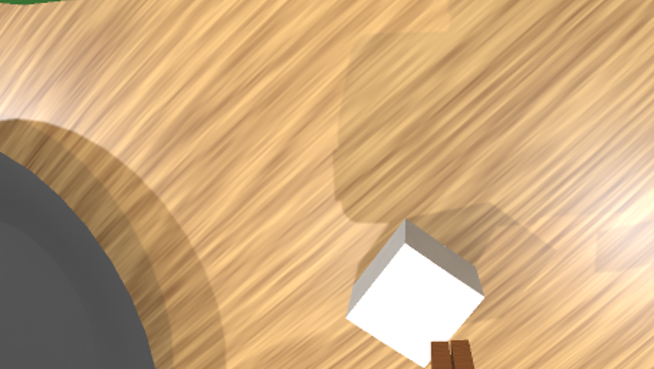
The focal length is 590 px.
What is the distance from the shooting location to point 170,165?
230 millimetres

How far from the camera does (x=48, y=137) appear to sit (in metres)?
0.236

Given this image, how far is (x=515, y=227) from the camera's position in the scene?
217 millimetres

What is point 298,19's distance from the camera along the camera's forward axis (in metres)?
0.210

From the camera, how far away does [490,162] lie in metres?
0.212

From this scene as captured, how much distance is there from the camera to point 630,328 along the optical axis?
220 mm

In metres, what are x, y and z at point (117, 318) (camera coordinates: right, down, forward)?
(-0.088, 0.056, 0.232)

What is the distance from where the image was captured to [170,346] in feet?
0.819

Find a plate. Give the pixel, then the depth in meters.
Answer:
(5, 315), 0.257 meters

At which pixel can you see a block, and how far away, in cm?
(414, 293), 19.6 cm

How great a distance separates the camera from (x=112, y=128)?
230 millimetres

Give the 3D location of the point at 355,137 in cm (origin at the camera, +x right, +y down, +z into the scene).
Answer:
(1.1, -1.8, 21.7)
